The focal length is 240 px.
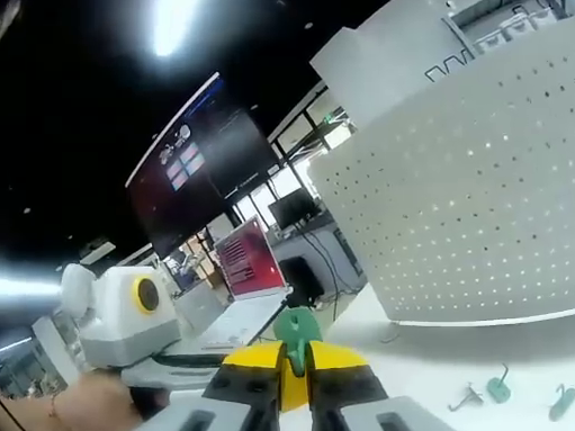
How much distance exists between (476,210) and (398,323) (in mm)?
308

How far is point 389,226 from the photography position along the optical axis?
0.348 m

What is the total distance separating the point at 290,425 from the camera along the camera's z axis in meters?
0.303

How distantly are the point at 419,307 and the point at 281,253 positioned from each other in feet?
8.286

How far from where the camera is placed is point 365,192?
0.355 meters

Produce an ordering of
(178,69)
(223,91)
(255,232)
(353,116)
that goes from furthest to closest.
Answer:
(353,116), (178,69), (255,232), (223,91)

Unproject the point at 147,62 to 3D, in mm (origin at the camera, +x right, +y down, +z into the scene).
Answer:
(-1249, -1396, 1534)

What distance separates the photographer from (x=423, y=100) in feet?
0.738

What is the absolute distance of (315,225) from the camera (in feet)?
8.655

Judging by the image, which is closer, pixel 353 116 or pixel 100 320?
pixel 100 320

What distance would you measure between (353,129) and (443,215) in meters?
2.631

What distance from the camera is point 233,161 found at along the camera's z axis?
2.025 ft

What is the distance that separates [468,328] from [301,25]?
111.72 inches

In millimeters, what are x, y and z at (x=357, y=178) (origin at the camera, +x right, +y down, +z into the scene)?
(107, -58, 354)

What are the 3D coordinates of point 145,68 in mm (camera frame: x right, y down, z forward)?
(-1288, -1367, 1575)

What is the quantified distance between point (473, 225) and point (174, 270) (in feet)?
18.199

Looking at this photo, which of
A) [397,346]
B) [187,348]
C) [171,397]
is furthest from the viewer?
[397,346]

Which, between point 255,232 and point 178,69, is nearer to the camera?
point 255,232

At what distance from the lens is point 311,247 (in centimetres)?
256.6

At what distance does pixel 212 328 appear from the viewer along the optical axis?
754mm

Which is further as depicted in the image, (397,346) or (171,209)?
(171,209)

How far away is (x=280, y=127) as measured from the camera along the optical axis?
449.6 cm

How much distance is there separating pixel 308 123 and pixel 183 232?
12.688 feet
